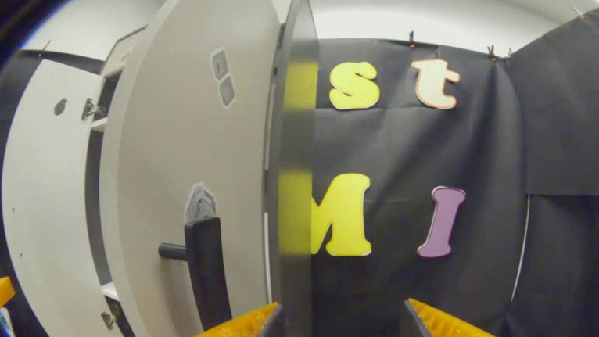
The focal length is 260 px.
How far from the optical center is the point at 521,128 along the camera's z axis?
692 mm

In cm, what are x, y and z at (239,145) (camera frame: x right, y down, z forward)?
(-6.4, -3.0, 26.1)

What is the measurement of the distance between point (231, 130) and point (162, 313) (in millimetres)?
190

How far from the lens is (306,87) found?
51.6 centimetres

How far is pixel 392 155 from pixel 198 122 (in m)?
0.76

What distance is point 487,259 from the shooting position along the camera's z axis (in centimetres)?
68.9

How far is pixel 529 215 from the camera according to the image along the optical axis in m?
0.63

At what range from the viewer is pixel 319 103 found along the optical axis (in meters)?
0.95

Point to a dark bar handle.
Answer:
[203,274]

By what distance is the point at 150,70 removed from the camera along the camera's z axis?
123mm

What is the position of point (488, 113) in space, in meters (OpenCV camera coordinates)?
(0.710, -0.283, 0.752)

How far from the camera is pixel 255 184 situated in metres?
0.30

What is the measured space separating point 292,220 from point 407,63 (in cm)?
87.0

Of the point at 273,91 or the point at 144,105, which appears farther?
the point at 273,91

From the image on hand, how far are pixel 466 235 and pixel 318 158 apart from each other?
64.1 cm

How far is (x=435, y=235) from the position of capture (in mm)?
766

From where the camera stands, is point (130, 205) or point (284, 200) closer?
point (130, 205)

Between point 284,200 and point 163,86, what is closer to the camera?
point 163,86
